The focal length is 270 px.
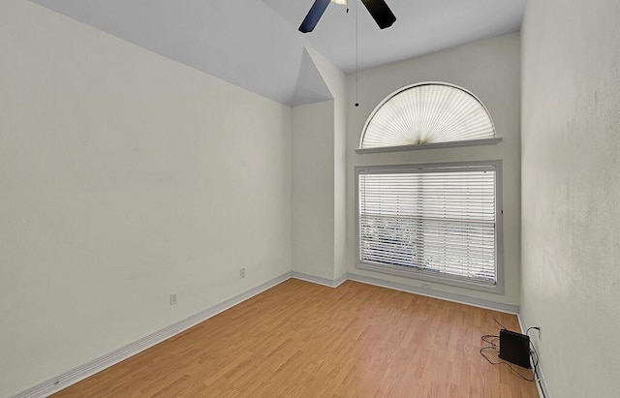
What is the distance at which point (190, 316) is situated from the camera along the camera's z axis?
292cm

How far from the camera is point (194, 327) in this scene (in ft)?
9.53

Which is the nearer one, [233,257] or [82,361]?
[82,361]

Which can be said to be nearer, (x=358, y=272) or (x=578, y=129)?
(x=578, y=129)

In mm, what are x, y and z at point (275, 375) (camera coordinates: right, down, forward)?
(-274, 1406, 2178)

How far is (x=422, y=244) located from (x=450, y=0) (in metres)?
2.79

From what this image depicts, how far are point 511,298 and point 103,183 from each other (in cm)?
436

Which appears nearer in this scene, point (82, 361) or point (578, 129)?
point (578, 129)

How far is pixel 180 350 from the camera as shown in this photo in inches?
98.6

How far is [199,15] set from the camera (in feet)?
8.21

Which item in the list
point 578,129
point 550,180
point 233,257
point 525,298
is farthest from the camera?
point 233,257

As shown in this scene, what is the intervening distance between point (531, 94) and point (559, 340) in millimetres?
1979

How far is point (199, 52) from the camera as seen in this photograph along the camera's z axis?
9.17 feet

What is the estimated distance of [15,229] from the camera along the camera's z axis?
182 centimetres

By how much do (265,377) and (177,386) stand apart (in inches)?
25.7

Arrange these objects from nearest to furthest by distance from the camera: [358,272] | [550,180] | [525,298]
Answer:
1. [550,180]
2. [525,298]
3. [358,272]

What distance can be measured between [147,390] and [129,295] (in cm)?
79

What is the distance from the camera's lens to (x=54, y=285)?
1.99 metres

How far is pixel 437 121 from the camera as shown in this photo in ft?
12.0

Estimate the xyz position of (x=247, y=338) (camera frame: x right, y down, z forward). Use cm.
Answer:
(-62, 138, 270)

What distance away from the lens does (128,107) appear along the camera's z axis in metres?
2.39

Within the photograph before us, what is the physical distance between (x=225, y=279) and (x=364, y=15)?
334 cm

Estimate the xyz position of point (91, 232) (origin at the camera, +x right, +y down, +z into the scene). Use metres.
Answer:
(-1.74, 0.27, 2.17)
